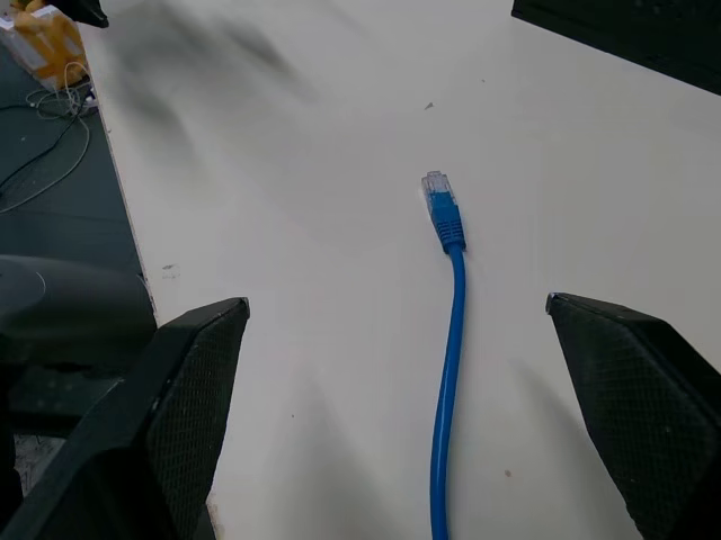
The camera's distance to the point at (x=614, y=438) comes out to 3in.
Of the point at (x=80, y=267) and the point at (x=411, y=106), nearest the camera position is the point at (x=411, y=106).
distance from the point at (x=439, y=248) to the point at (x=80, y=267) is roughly 13in
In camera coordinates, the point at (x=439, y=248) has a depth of 8in.
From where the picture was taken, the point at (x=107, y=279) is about 16in away.
